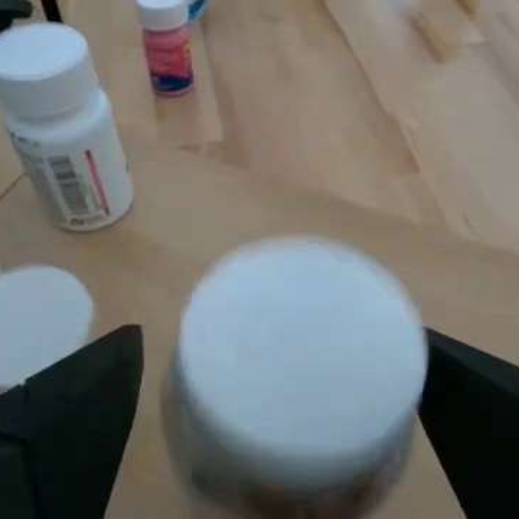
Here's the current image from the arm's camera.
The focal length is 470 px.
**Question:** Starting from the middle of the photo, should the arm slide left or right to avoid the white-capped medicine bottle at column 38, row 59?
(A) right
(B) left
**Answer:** A

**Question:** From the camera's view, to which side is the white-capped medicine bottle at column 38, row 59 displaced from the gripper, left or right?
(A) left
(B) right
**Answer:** A

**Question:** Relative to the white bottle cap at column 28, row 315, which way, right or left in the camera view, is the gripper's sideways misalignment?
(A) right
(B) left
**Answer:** A

